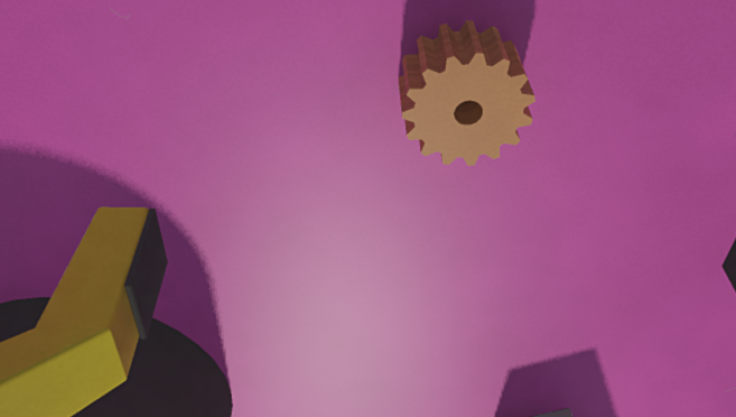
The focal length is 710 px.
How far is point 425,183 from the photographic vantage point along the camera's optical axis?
19.4 centimetres

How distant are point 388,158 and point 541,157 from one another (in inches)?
1.61

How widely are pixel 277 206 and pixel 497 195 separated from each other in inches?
2.43

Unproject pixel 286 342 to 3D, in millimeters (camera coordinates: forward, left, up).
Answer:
(236, 27, -44)

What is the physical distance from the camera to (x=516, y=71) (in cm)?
15.7

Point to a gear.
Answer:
[459,80]

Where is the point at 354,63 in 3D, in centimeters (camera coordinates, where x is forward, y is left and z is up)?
(17.0, 0.3, 3.5)

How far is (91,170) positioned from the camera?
0.189 meters

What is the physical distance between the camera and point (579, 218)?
20.4cm

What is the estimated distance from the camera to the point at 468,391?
0.256 meters

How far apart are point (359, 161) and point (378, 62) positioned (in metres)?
0.030

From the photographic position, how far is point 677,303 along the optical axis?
0.747ft

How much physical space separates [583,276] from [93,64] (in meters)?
0.152

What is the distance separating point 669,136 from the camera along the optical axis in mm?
186

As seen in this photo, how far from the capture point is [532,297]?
22.5 cm
